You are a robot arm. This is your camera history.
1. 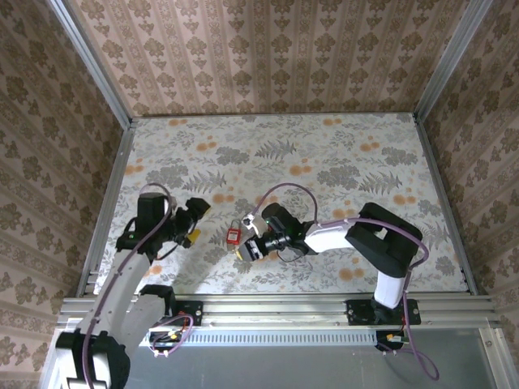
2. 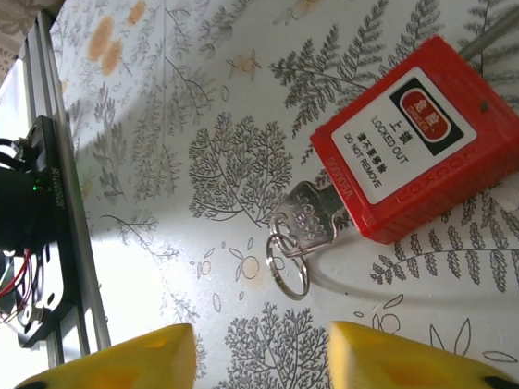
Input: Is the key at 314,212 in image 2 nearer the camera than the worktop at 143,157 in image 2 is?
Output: yes
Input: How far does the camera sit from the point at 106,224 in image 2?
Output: Maybe 224 millimeters.
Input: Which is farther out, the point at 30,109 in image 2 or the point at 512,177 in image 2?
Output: Farther: the point at 30,109 in image 2
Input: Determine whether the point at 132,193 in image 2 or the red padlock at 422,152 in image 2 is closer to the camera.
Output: Should be the red padlock at 422,152 in image 2.
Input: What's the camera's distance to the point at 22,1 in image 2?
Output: 449 millimeters from the camera.
